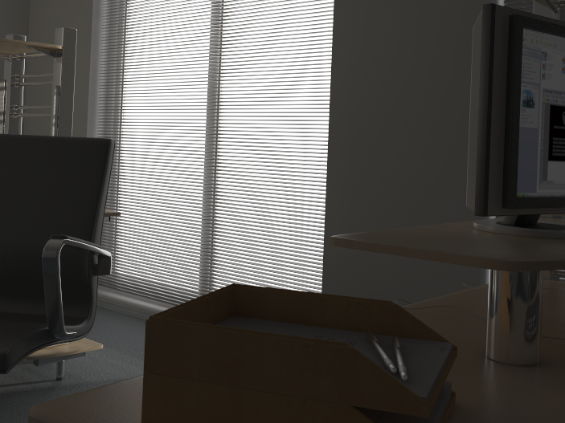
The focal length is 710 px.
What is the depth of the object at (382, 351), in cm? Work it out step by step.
Edges: (367, 333), (396, 373)
Physical span ≈ 5.7 cm
Span in the image = √((396 − 367)² + (373 − 333)²) = 49 px
Distance = focal length × physical span / span in the image = 710 × 5.7 / 49 = 82.6 cm
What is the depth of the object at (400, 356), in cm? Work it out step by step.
Edges: (393, 337), (405, 380)
Physical span ≈ 5.0 cm
Span in the image = √((405 − 393)² + (380 − 337)²) = 45 px
Distance = focal length × physical span / span in the image = 710 × 5.0 / 45 = 78.9 cm
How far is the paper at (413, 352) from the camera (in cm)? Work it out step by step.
Edges: (228, 317), (432, 392)
Physical span ≈ 25.2 cm
Span in the image = √((432 − 228)² + (392 − 317)²) = 217 px
Distance = focal length × physical span / span in the image = 710 × 25.2 / 217 = 82.5 cm
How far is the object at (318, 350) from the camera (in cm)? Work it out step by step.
Edges: (149, 318), (451, 366)
Physical span ≈ 35.5 cm
Span in the image = √((451 − 149)² + (366 − 318)²) = 306 px
Distance = focal length × physical span / span in the image = 710 × 35.5 / 306 = 82.4 cm
